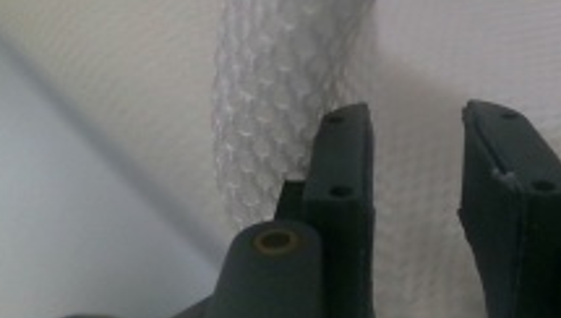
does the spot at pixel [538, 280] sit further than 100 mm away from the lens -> No
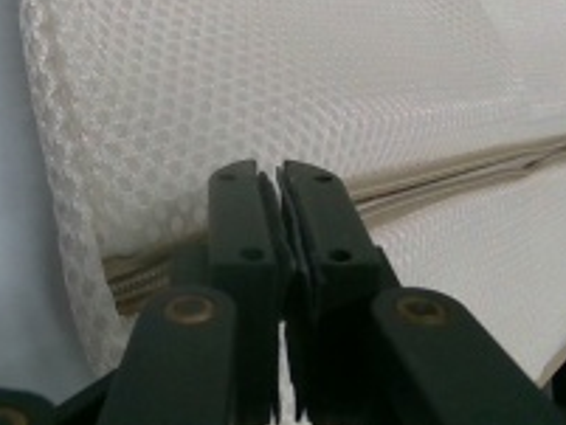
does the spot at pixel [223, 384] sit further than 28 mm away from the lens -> Yes
